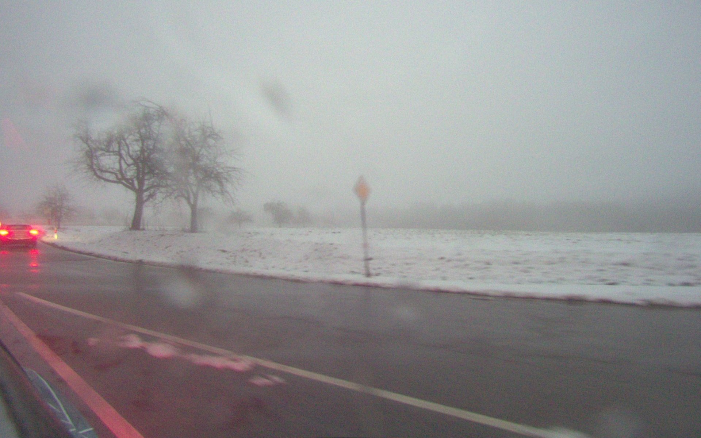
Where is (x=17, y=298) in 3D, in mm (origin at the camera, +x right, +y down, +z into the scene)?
(-6782, 1630, 7534)

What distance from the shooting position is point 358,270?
12.3 m

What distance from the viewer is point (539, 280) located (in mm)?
9898

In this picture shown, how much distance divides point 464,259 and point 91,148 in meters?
28.7

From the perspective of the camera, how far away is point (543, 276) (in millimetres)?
10042

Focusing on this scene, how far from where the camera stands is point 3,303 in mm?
7199

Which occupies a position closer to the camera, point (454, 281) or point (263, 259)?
point (454, 281)

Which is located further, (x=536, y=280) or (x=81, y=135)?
(x=81, y=135)

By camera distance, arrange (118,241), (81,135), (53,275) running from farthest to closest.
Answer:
(81,135) > (118,241) > (53,275)

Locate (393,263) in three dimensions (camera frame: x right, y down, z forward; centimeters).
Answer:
(163, 148, 1221)

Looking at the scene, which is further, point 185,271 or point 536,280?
point 185,271

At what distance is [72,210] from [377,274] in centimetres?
6939

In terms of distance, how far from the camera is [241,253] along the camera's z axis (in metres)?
15.9

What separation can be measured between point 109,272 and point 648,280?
618 inches

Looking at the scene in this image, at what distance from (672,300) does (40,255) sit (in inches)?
937

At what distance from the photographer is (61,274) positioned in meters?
11.3

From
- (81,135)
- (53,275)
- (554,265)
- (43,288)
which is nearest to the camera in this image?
(43,288)

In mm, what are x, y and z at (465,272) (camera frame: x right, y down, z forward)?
(3597, 1581, 10862)

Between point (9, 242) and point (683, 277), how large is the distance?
30.1 meters

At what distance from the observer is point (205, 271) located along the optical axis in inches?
473

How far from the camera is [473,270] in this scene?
35.8ft

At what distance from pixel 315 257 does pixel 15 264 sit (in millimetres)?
11575

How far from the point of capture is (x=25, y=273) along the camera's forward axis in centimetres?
1163
